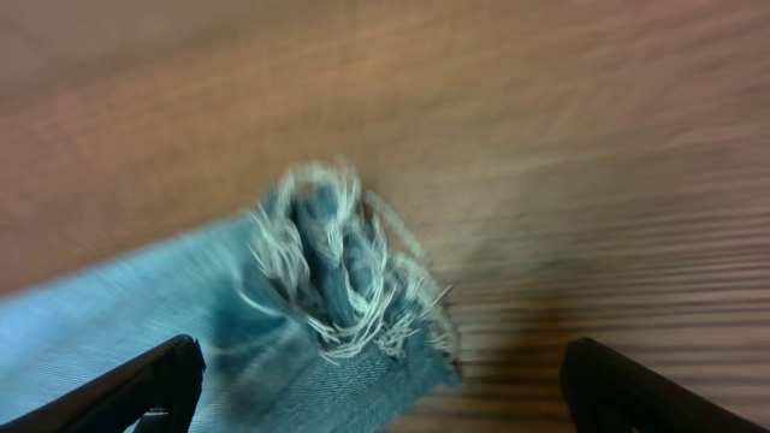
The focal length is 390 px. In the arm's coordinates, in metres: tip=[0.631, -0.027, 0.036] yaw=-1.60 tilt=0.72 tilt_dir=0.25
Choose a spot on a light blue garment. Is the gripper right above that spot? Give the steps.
Light blue garment: pixel (98, 316)
Going straight down, the gripper lands at: (403, 349)
Gap right in the image ≈ -0.126 m
Gap up in the image ≈ 0.008 m
Image right, in the arm's axes = (cos(yaw), sin(yaw)) = (cos(-1.60), sin(-1.60)) = (-0.029, -1.000)
Image up, in the arm's axes = (-sin(yaw), cos(yaw)) = (1.000, -0.029)
Move = gap right × image right + gap up × image up = -0.126 × (-0.029, -1.000) + 0.008 × (1.000, -0.029) = (0.012, 0.126) m
New position = tip + move = (0.631, -0.027) + (0.012, 0.126) = (0.643, 0.099) m
Distance to move = √(0.012² + 0.126²) = 0.127 m
Lined up (within 0.02 m)? 0.127 ≥ 0.02, so no
